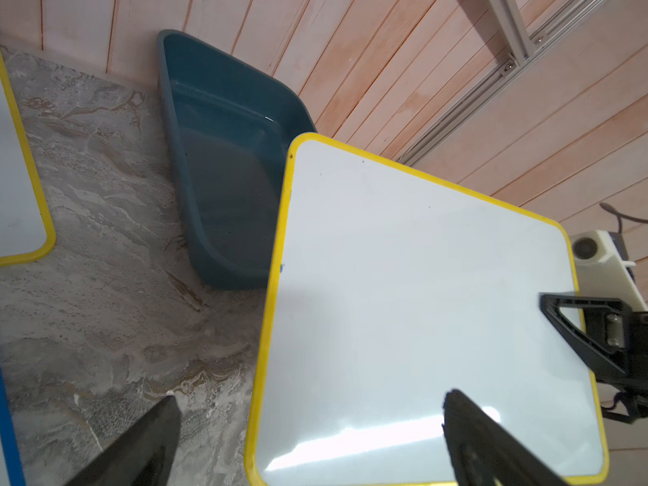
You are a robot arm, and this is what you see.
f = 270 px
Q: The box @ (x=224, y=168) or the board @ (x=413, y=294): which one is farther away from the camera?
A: The box sits farther back.
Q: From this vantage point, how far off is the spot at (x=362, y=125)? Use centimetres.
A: Maybe 66.0 cm.
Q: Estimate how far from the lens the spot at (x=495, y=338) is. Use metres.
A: About 0.212 m.
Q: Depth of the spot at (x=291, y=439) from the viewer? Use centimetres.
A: It's about 12.5 cm away.
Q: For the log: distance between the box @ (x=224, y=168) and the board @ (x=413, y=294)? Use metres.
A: The distance is about 0.320 m.
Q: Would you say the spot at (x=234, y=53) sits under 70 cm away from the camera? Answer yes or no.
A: yes
